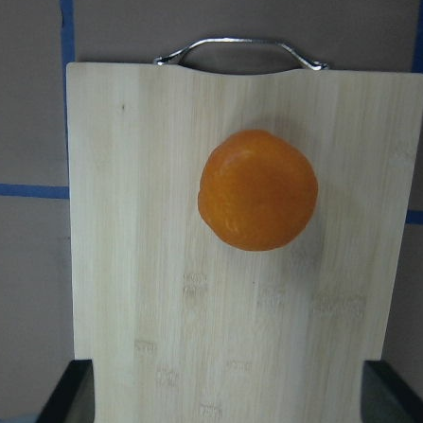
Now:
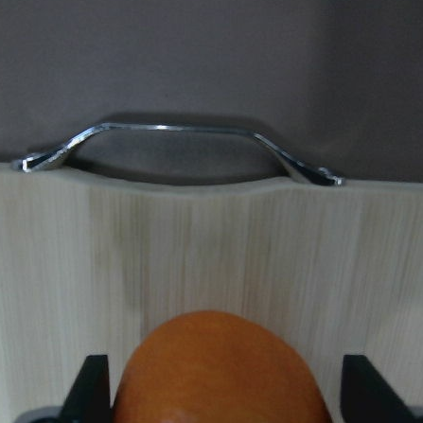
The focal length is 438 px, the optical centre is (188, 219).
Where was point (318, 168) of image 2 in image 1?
[316, 61]
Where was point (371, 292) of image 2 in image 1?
[345, 132]
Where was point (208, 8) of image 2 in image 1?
out of view
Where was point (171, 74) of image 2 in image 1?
[240, 11]
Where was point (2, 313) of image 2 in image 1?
[139, 148]
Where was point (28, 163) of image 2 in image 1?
[163, 60]
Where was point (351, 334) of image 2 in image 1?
[334, 158]
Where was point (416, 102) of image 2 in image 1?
[368, 24]
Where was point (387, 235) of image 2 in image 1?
[353, 97]
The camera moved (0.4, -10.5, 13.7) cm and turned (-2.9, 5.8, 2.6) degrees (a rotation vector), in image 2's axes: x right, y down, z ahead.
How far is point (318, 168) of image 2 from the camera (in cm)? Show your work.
Match in image 1: (316, 61)
Lens distortion: small
Without the rotation = (316, 61) rotated by (2.9, -5.8, -2.6) degrees = (263, 35)
Shift in y = 35 - 168 = -133 px
Pixels from centre = 35 - 219 = -184 px
Depth = (focal length × move down - pixels from centre × move ahead) / shift = (438 × (-10.5) - (-184) × 13.7) / (-133) = (-4599 - (-2520.8)) / (-133) = -2078.2 / (-133) = 15.6 cm
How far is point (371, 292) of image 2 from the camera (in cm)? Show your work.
Match in image 1: (345, 132)
Lens distortion: small
Without the rotation = (345, 132) rotated by (2.9, -5.8, -2.6) degrees = (294, 106)
Shift in y = 106 - 292 = -186 px
Pixels from centre = 106 - 219 = -113 px
Depth = (focal length × move down - pixels from centre × move ahead) / shift = (438 × (-10.5) - (-113) × 13.7) / (-186) = (-4599 - (-1548.1)) / (-186) = -3050.9 / (-186) = 16.4 cm
